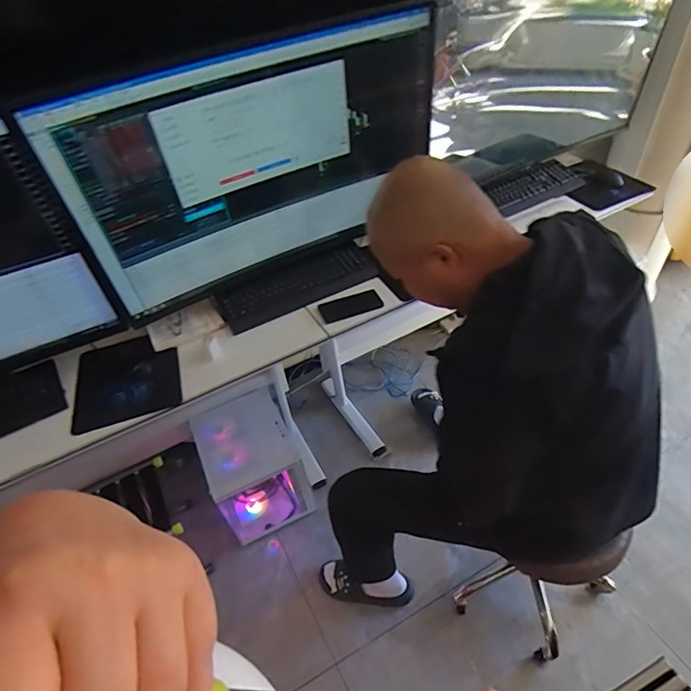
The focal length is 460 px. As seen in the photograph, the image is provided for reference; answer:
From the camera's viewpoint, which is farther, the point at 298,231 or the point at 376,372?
the point at 376,372

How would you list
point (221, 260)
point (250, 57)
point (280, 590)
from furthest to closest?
1. point (280, 590)
2. point (221, 260)
3. point (250, 57)

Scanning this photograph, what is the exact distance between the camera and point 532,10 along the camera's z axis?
1.30 meters

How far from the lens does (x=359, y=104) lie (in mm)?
1064

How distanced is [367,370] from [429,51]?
123.1 cm

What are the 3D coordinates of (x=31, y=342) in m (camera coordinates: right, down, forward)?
(-0.779, -0.007, 1.129)

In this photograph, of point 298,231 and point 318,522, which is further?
point 318,522

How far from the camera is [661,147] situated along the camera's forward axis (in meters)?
1.68

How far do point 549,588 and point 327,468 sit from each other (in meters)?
0.84

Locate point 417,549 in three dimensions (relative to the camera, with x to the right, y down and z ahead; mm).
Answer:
(228, 649, 1427)

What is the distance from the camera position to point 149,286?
116.8 centimetres

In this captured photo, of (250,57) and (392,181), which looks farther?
(250,57)

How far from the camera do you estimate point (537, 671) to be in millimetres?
1174

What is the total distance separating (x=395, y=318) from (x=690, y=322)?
1.35 meters

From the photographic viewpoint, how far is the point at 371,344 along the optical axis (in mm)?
1823

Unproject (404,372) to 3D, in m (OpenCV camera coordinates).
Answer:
(0.262, 0.124, 2.025)

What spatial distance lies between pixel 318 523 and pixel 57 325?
3.318 feet

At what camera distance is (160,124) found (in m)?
0.96

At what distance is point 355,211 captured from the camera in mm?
1308

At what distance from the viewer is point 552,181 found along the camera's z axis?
1.55 meters

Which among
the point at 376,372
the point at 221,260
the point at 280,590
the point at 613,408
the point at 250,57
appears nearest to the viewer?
the point at 613,408

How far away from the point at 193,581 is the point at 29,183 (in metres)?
1.05

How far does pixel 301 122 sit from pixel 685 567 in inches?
63.55
